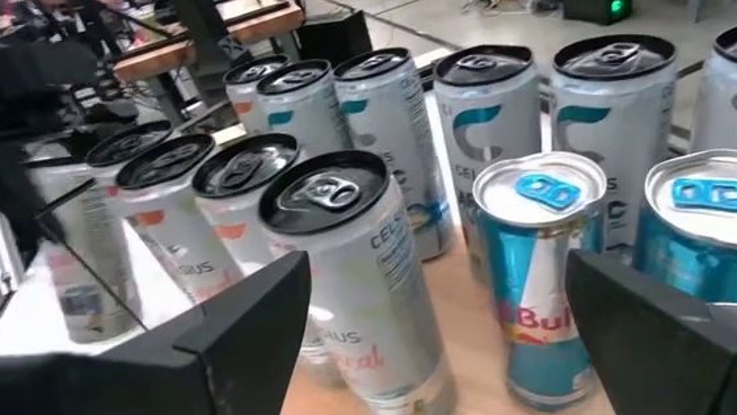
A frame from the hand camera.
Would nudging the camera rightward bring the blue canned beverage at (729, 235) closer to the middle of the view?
Yes
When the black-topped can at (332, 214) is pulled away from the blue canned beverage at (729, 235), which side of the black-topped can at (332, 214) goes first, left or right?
Left
